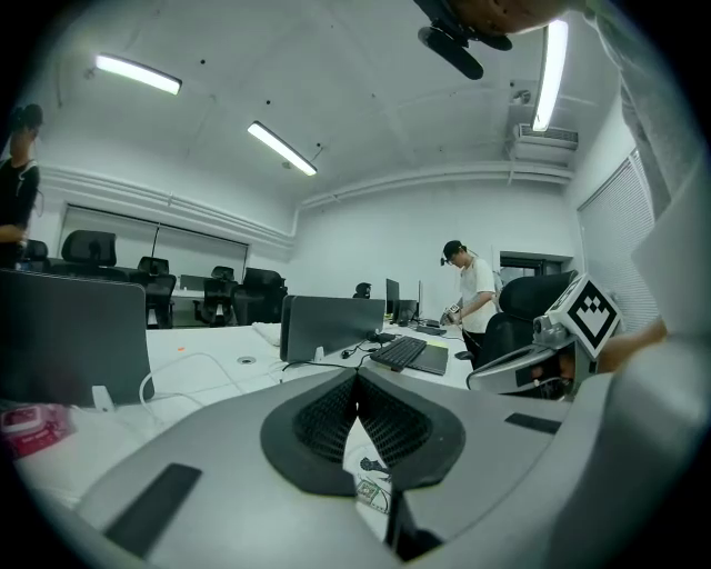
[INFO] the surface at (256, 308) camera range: 122.2 centimeters
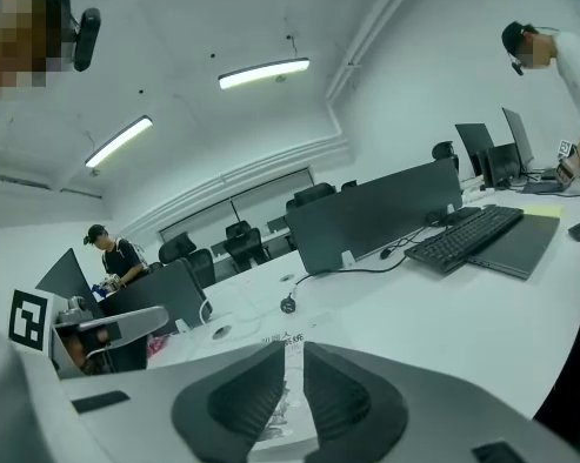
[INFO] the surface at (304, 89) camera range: 309.6 centimeters
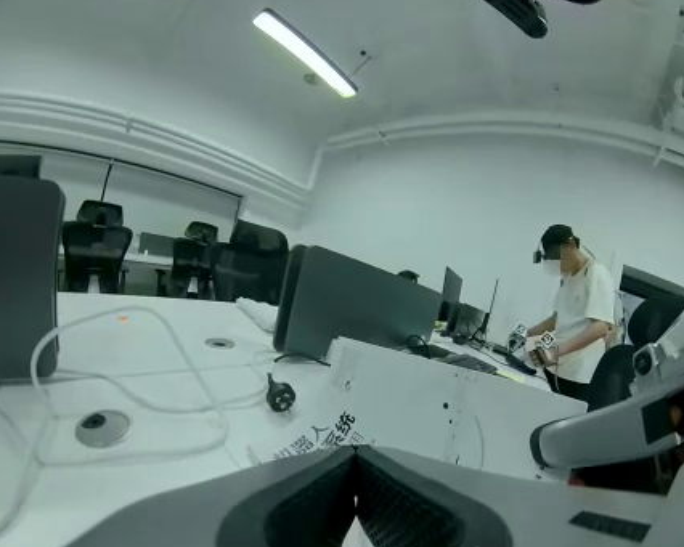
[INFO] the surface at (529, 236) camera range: 196.4 centimeters
